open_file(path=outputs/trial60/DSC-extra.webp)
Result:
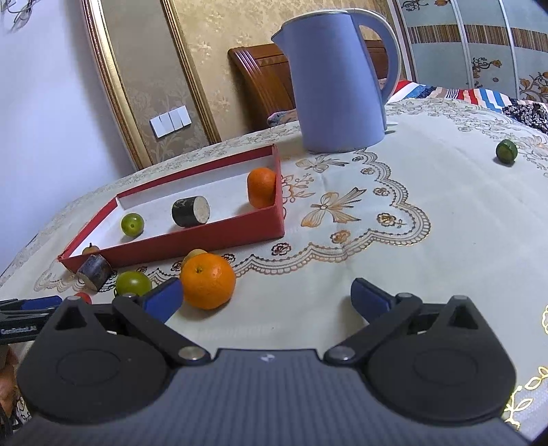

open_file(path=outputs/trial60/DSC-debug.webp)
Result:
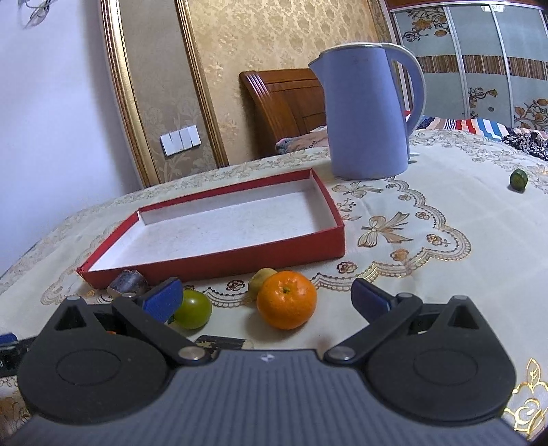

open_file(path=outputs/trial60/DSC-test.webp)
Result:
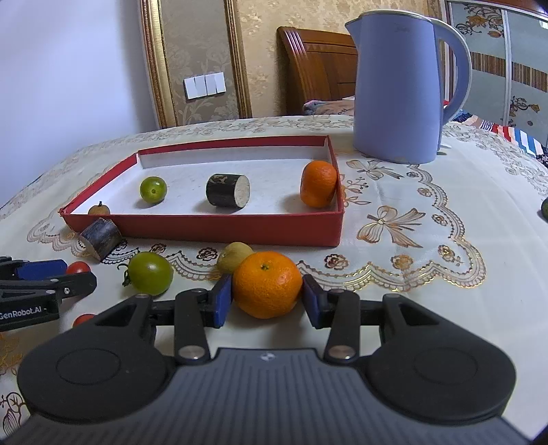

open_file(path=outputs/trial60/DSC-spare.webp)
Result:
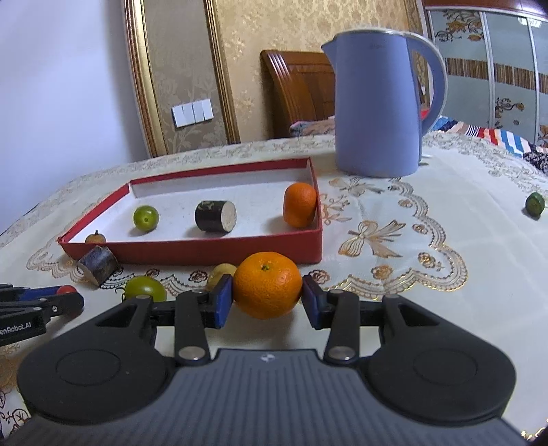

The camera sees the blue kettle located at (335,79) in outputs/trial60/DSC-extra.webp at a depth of 33.7 cm.
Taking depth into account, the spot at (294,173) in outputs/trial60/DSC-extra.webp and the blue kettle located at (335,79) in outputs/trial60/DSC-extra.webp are 16.2 cm apart.
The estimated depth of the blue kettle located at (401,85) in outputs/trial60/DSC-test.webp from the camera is 28.7 cm.
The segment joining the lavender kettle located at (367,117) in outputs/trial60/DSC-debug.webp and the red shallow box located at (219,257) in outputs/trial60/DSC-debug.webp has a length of 31.7 cm.
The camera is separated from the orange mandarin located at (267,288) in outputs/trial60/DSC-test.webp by 12.4 cm.
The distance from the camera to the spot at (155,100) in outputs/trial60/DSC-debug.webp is 92.8 cm.
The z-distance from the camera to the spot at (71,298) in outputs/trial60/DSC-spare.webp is 17.1 cm.
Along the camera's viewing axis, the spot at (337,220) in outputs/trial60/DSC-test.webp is 18.8 cm out.
